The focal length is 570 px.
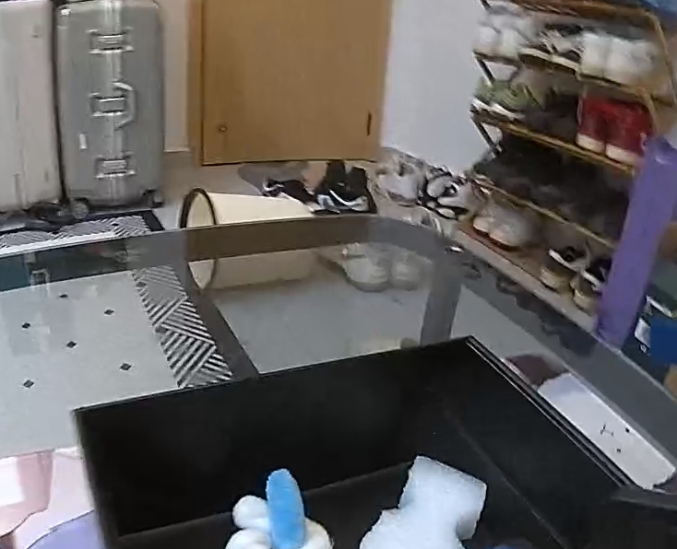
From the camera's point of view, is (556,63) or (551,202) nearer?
(556,63)

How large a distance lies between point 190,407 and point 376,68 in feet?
8.592

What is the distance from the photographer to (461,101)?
223.5 cm

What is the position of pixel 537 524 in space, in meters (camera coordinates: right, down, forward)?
(0.089, 0.102, 0.215)

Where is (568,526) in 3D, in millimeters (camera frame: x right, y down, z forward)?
(97, 96, 200)

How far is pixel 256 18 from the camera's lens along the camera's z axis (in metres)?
2.227

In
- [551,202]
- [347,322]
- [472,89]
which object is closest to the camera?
[347,322]

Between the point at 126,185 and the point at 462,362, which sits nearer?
the point at 462,362

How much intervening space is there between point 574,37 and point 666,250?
0.627 meters

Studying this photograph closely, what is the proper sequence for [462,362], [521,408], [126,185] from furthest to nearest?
[126,185]
[462,362]
[521,408]

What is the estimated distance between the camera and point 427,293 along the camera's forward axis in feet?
1.697

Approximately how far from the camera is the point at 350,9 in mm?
2393

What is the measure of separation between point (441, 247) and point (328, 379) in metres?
0.398

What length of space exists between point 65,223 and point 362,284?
4.790 ft

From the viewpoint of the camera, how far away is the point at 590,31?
4.507 feet

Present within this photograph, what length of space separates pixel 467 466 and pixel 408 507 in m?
0.042

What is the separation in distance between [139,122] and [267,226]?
133.0 centimetres

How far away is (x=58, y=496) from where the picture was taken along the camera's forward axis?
0.221 metres

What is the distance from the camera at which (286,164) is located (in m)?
2.531

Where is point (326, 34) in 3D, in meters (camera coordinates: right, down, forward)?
(-0.022, -1.085, 2.396)

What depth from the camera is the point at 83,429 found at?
0.169 metres

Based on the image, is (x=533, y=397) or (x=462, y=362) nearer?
(x=533, y=397)

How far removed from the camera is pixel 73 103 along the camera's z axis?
1.589 metres
